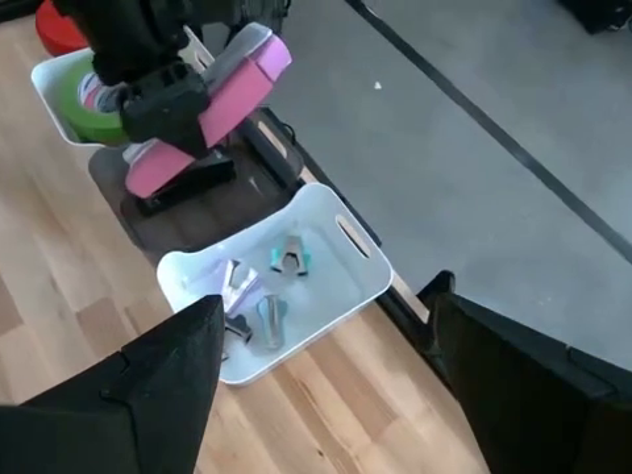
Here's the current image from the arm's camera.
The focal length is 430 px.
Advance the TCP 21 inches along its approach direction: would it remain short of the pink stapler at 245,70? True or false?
False.
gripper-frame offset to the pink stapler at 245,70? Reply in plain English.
The hand-frame displacement from the fingertips to the pink stapler at 245,70 is 5.2 centimetres left, 6.2 centimetres up and 27.1 centimetres forward.
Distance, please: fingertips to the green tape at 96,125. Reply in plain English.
Distance from the claw tips to the green tape at 96,125 is estimated at 44.1 centimetres.
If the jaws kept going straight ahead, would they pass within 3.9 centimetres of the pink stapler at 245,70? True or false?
False.
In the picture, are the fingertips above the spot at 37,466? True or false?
True.
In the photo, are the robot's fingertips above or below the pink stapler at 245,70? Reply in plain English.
The robot's fingertips appear below the pink stapler at 245,70 in the photo.
